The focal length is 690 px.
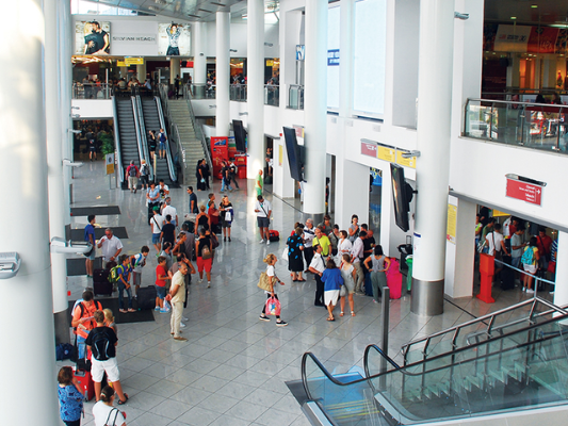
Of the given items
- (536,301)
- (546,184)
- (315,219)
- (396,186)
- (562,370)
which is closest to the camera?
(562,370)

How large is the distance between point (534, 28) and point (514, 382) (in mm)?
16823

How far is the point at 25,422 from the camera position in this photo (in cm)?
500

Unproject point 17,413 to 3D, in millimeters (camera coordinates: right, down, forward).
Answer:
(-1882, 1420, 4961)

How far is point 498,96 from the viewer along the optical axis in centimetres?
1765

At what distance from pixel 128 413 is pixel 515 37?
1639 cm

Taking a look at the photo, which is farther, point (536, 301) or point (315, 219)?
point (315, 219)

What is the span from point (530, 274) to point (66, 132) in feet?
32.6

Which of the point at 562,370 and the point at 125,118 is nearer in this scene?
the point at 562,370

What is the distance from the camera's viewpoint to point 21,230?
4739mm

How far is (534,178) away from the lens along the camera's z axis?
33.7ft

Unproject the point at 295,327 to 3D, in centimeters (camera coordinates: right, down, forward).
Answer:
(19, 185, 1122)

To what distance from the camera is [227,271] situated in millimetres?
14605

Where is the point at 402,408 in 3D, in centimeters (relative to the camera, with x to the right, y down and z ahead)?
(123, 203, 718)

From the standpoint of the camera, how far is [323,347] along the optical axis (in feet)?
34.0

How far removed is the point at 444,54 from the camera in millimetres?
11207

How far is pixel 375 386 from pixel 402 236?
8.40 m

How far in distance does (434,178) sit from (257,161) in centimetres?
1411

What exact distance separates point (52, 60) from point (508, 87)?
1519 cm

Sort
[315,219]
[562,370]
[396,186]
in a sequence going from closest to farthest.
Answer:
1. [562,370]
2. [396,186]
3. [315,219]

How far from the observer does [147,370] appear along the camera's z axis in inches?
375

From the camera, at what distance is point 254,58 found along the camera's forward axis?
988 inches

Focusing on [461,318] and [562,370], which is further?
[461,318]
